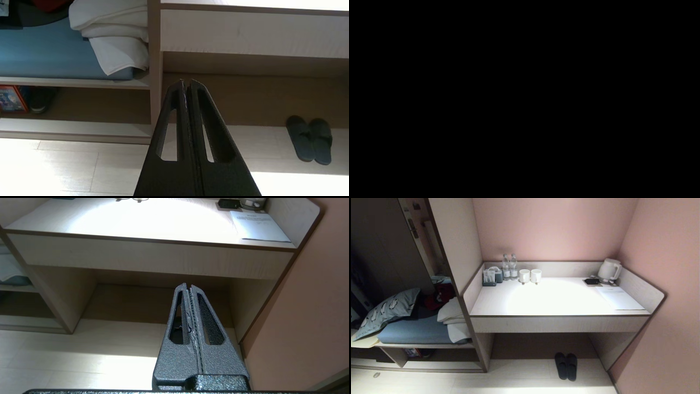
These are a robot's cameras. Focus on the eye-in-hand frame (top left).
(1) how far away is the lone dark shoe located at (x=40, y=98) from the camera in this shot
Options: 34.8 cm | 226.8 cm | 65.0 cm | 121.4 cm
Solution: 121.4 cm
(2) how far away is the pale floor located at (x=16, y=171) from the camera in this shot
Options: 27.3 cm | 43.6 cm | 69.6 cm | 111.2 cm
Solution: 111.2 cm
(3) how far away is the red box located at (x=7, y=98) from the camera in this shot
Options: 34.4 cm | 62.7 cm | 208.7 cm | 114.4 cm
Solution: 114.4 cm
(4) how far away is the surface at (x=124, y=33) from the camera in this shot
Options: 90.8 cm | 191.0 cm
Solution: 90.8 cm
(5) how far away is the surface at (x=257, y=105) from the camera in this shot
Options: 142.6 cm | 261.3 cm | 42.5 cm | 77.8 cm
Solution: 142.6 cm
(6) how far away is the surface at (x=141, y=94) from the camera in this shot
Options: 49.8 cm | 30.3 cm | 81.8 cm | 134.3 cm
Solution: 134.3 cm
